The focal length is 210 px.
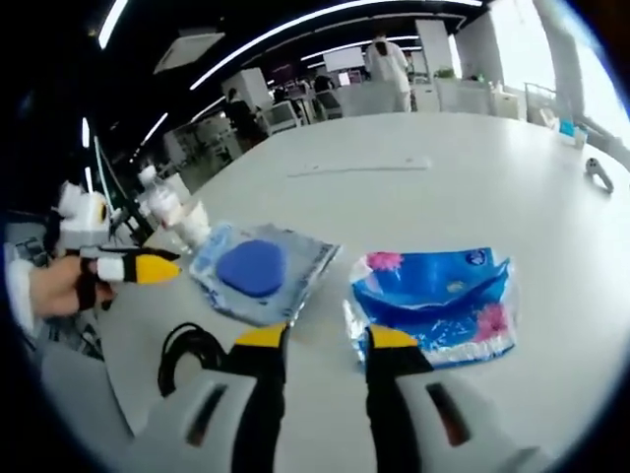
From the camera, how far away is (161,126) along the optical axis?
349.3 cm

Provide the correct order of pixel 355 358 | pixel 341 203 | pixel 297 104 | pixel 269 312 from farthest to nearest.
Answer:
pixel 297 104
pixel 341 203
pixel 269 312
pixel 355 358

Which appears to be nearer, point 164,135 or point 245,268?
point 245,268

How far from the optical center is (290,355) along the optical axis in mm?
151

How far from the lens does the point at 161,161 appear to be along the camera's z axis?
3824 mm

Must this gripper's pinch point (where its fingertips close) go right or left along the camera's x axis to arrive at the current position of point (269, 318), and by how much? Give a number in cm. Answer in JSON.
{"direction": "left", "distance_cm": 6.2}

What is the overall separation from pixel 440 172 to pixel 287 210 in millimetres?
263

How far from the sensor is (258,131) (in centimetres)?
299.6

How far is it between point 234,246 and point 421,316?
9.74 inches

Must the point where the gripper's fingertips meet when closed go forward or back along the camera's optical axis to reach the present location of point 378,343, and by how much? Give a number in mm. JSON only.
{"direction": "back", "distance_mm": 49}

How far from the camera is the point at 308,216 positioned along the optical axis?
0.298 metres

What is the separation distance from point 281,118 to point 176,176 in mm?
1596

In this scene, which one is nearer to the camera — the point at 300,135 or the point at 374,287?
the point at 374,287

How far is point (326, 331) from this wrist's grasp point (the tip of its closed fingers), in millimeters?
42

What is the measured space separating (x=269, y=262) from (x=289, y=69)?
11.654 feet

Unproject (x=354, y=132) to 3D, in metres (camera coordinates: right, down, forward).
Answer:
(0.103, -0.331, 0.591)

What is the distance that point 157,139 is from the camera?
3.539 metres

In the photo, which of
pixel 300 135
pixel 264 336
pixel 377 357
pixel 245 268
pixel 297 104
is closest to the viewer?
pixel 377 357

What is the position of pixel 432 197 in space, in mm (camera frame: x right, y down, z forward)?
(151, -54, 251)

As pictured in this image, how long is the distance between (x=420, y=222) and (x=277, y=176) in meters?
0.351

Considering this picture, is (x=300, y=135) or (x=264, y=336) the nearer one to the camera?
(x=264, y=336)

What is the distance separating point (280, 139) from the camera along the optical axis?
0.849 meters

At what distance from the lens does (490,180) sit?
241 mm

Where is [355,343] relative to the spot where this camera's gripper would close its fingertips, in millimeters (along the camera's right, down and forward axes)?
(14, 26, 13)

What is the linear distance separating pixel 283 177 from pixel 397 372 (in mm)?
441

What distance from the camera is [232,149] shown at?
3.653 metres

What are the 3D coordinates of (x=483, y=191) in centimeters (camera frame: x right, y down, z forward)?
(23.7, -6.6, 22.9)
